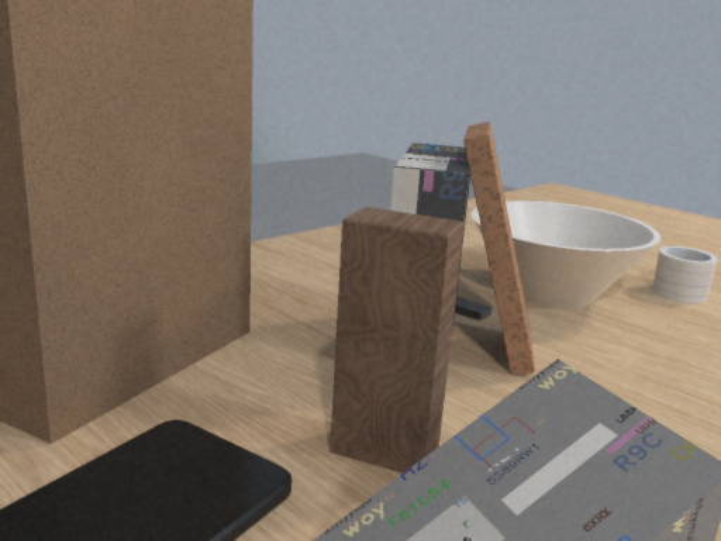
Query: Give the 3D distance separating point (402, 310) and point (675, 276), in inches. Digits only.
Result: 12.7
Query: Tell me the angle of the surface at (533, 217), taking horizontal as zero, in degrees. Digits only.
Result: 56
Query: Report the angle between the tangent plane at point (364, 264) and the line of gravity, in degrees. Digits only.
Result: 0
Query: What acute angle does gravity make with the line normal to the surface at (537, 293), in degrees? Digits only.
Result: 55
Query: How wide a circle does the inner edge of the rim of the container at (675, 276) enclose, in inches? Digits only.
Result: 1.3
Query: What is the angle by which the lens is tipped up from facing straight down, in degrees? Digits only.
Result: 71
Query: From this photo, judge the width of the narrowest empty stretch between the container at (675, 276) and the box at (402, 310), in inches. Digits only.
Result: 11.4
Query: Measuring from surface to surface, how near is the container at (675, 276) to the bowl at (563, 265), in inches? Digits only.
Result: 1.2
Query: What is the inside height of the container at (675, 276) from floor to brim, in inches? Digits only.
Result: 1.0
